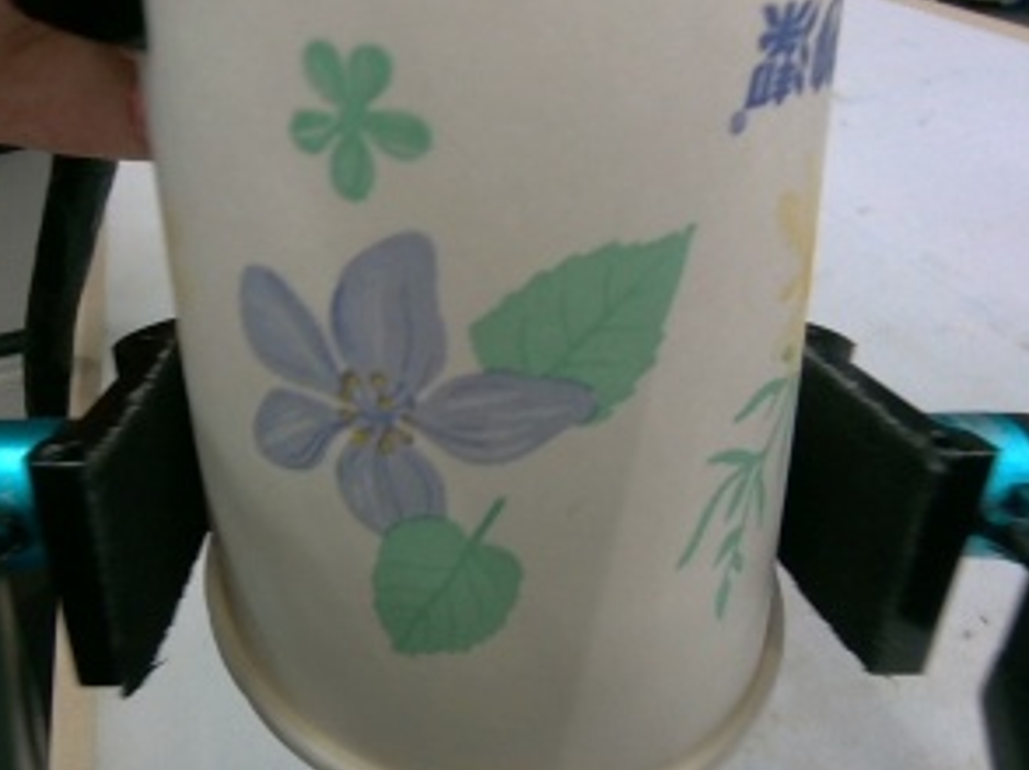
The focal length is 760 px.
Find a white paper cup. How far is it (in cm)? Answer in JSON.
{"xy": [491, 169], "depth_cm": 5.7}
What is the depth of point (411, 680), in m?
0.076
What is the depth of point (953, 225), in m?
0.294
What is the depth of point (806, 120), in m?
0.063
